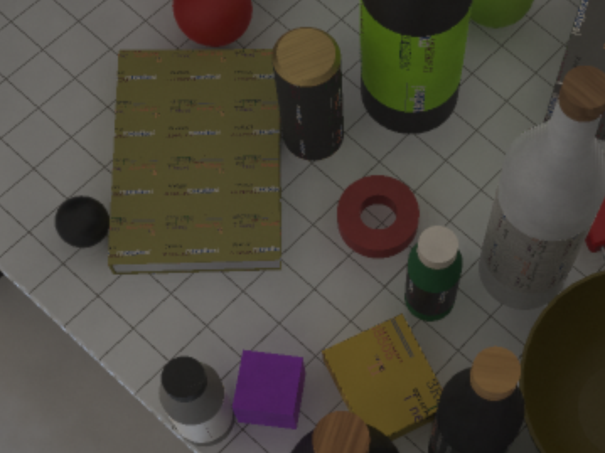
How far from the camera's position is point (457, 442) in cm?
75.2

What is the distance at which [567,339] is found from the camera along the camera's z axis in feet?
2.925

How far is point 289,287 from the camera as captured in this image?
0.951m

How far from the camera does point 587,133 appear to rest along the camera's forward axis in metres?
0.697

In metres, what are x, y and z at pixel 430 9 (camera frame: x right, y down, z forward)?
(0.094, -0.159, 0.828)

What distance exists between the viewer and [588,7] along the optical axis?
0.965m

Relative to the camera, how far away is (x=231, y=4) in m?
0.997

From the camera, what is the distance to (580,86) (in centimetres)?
67.1

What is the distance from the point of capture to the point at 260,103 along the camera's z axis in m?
0.995

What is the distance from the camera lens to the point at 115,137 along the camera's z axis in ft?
3.243
